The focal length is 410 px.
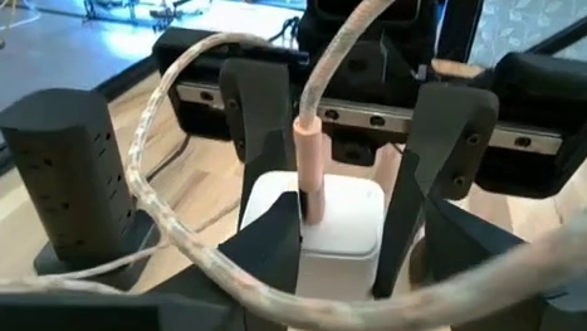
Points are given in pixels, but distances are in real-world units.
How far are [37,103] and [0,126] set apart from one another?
3.2cm

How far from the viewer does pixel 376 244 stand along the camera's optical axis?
0.108 meters

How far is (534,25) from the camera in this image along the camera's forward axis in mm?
2104

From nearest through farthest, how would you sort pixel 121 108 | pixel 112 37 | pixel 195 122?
pixel 195 122, pixel 121 108, pixel 112 37

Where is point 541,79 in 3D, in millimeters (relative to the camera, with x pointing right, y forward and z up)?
(98, 153, 34)

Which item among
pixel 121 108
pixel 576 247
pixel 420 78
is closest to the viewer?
pixel 576 247

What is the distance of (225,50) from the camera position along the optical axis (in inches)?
7.57

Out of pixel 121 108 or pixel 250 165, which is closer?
pixel 250 165

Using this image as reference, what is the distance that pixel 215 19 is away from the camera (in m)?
3.212

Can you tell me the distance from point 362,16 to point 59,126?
0.263 meters

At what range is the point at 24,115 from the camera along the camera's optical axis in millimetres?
290

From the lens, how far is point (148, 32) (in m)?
3.203

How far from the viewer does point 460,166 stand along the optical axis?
168mm

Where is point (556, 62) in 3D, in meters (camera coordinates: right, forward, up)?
(0.109, 0.159, 0.043)

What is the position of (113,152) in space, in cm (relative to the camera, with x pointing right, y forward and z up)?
(-14.1, 33.1, 1.0)

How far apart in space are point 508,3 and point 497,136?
7.710 ft

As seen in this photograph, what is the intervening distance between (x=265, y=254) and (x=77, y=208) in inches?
11.34

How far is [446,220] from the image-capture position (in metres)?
0.090

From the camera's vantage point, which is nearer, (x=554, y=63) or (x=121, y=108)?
(x=554, y=63)

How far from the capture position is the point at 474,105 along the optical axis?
15.1 cm

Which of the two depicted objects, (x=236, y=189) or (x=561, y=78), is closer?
(x=561, y=78)

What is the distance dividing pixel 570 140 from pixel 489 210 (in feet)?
1.044

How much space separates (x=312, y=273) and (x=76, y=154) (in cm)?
24.0
